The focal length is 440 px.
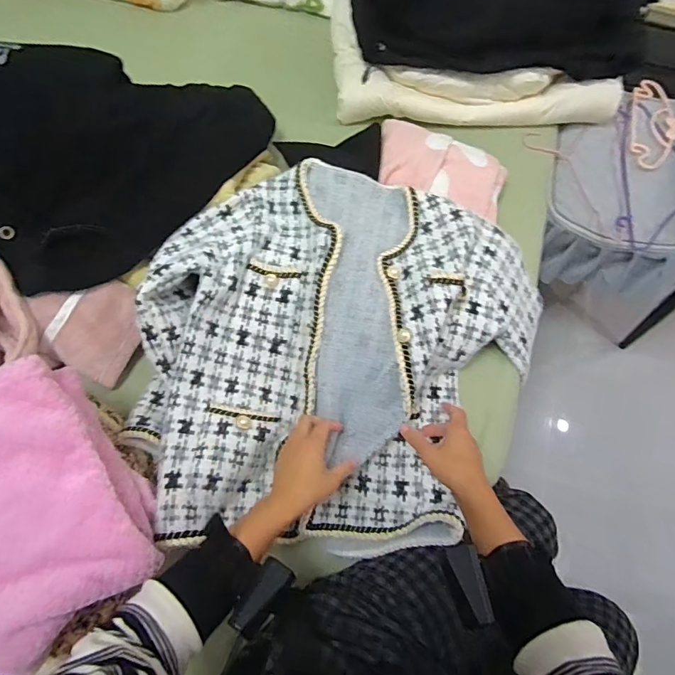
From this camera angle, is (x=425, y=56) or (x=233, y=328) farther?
(x=425, y=56)

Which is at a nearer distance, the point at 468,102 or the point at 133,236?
the point at 133,236

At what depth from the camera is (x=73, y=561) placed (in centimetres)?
44.7

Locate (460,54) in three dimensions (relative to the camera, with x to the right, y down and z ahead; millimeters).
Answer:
(220, -508, 802)

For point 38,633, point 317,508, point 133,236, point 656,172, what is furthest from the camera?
point 656,172

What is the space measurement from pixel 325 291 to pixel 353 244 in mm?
97

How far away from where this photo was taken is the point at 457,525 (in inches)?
20.81

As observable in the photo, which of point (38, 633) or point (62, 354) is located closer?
point (38, 633)

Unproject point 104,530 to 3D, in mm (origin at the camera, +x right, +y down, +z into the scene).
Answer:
(-246, 204, 455)

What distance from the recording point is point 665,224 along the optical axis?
854 millimetres

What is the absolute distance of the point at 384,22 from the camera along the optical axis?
782 millimetres

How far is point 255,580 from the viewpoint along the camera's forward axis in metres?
0.431

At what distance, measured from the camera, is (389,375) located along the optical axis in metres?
0.598

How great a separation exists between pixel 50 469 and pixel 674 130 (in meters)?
1.239

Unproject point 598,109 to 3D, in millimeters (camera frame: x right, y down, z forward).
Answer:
(523, -457, 900)

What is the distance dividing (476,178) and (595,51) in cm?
35.2

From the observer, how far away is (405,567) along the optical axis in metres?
0.524

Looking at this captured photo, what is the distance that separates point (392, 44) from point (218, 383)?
0.680m

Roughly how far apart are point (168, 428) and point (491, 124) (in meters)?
0.821

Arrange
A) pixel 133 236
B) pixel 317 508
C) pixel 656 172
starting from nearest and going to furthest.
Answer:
pixel 317 508
pixel 133 236
pixel 656 172

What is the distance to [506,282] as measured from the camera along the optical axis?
2.236 ft

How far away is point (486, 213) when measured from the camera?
0.746 m

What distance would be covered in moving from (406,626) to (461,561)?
0.411ft
